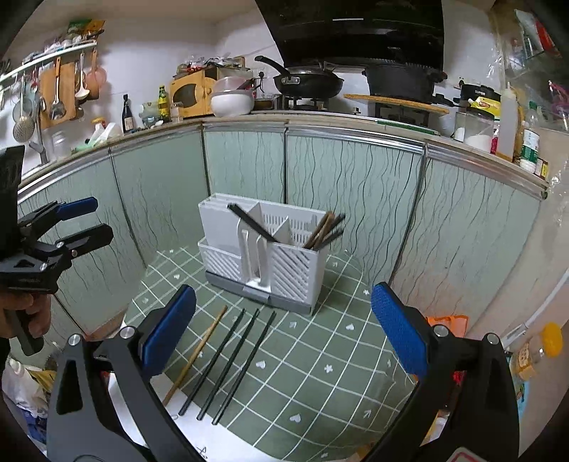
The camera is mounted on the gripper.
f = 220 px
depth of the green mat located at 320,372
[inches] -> 11.4in
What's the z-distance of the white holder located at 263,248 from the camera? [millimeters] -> 351mm
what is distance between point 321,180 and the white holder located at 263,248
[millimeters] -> 423mm
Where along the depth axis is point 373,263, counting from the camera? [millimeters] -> 712mm
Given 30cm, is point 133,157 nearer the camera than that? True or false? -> False
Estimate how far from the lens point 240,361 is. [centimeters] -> 30.6cm
